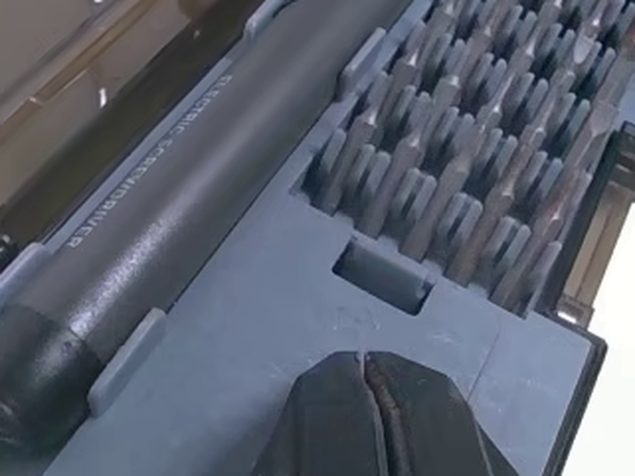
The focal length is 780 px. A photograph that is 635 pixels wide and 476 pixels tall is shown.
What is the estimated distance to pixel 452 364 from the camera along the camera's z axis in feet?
0.36

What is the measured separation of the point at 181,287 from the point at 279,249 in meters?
0.02

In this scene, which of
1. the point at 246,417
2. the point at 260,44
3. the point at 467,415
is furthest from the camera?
the point at 260,44

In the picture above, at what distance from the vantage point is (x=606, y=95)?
147 millimetres

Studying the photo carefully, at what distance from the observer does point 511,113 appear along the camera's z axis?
0.474ft

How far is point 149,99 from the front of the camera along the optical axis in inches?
5.32

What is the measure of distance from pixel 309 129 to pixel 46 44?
0.06 metres

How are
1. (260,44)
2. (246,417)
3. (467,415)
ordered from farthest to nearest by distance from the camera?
(260,44), (246,417), (467,415)

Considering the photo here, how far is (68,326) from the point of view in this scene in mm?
92

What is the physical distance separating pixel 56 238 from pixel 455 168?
64mm

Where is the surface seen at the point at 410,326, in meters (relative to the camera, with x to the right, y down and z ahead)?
(0.013, 0.013, 0.114)

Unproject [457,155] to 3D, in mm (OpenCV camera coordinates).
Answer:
(23, -14, 133)

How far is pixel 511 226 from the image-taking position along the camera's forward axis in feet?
0.41

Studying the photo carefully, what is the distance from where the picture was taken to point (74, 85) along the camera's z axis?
0.14 meters

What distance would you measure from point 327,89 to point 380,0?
0.078 feet

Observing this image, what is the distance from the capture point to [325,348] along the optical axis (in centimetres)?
10.9

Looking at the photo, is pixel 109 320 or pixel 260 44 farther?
pixel 260 44

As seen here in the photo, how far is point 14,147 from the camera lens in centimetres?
13.1

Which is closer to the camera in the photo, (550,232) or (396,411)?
(396,411)

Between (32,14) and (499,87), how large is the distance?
89 millimetres

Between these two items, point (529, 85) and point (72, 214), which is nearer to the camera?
point (72, 214)

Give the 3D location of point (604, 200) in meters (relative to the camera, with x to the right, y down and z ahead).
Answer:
(0.052, -0.007, 0.143)
